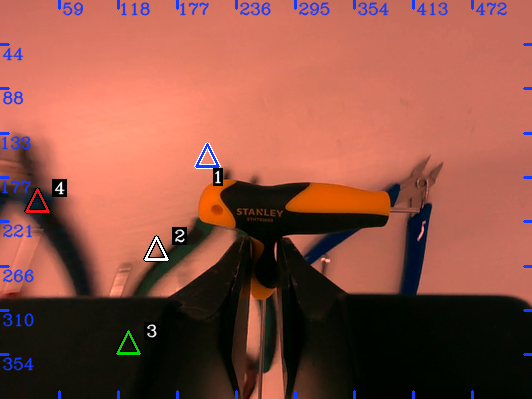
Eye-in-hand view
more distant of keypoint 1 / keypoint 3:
Keypoint 1
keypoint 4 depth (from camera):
24 cm
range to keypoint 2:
25 cm
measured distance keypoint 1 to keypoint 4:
13 cm
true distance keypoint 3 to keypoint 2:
23 cm
